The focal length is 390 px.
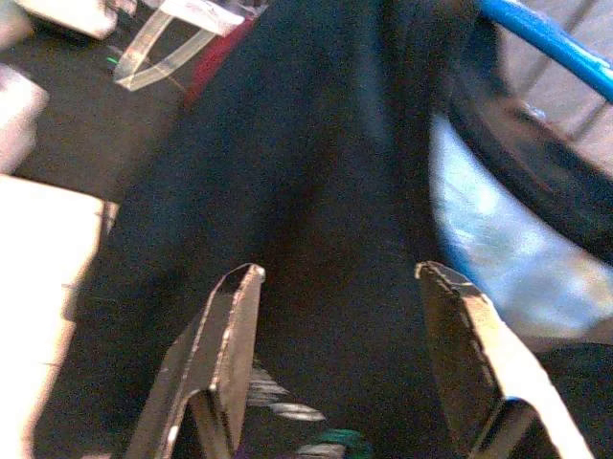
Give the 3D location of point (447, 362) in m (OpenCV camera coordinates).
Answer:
(0.031, 0.030, 0.088)

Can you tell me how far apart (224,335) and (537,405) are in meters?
0.057

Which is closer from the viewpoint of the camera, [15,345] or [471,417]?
[471,417]

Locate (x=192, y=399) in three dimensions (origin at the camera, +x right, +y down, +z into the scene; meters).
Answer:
(-0.020, 0.029, 0.067)

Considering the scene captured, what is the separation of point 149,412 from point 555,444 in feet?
0.233

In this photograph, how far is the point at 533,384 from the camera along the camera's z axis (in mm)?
67

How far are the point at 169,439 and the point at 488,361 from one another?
5.8 centimetres

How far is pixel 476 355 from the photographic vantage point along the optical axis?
7.4cm

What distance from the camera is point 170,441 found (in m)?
0.062

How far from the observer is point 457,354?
82 millimetres

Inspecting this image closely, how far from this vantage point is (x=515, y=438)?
6.7 centimetres

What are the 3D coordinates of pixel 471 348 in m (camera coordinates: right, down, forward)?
(0.032, 0.023, 0.076)

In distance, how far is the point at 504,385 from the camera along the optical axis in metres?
0.067

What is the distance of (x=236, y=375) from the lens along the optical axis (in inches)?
3.23

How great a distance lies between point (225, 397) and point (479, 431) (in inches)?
1.89

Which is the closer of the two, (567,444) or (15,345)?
(567,444)

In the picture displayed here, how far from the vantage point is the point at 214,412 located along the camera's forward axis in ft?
0.234

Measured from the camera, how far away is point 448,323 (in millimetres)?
88
